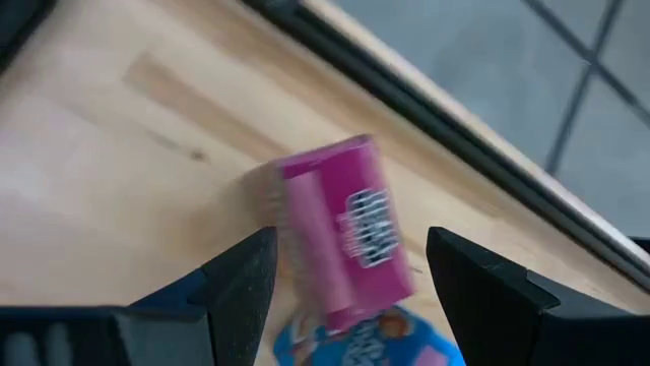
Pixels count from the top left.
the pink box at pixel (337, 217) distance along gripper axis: 2 centimetres
